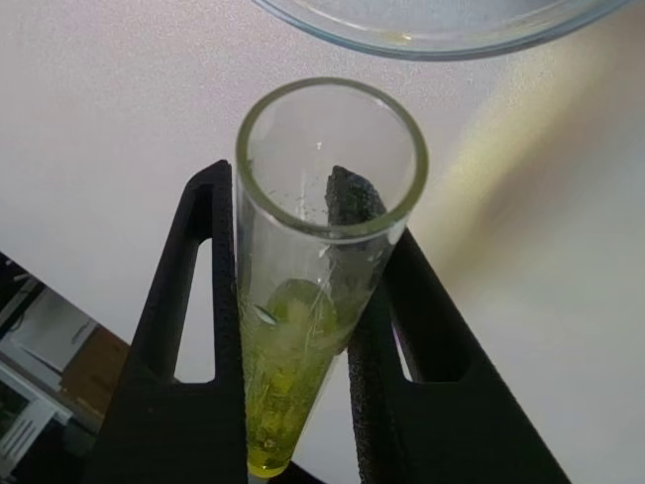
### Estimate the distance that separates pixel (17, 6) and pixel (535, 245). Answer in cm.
Just about 19.0 cm.

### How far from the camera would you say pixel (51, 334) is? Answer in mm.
About 2648 mm.

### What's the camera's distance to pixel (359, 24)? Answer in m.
Roughly 0.110 m.

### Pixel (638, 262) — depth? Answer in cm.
That's 17.4 cm.

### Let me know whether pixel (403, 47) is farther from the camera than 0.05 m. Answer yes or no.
Yes.

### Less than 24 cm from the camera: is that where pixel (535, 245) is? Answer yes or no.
Yes.

